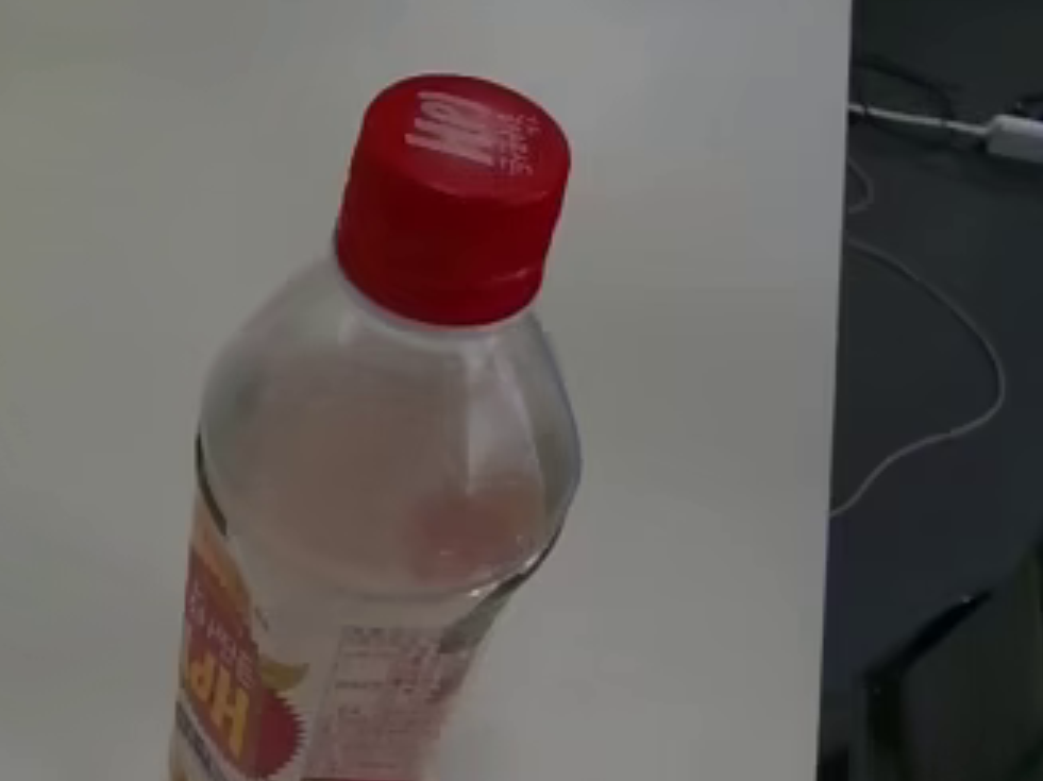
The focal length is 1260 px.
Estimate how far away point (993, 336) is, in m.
1.820
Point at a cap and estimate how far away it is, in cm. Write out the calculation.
Location: (454, 189)
Endpoints: (421, 324), (482, 80)
Size in pixels = sqrt((482 - 421)^2 + (324 - 80)^2) = 252 px
Actual size: about 3.6 cm
Distance = focal length * actual size / size in pixels = 1260 * 3.6 / 252 = 18.0 cm
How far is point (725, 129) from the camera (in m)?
0.568
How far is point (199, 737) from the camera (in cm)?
28.7
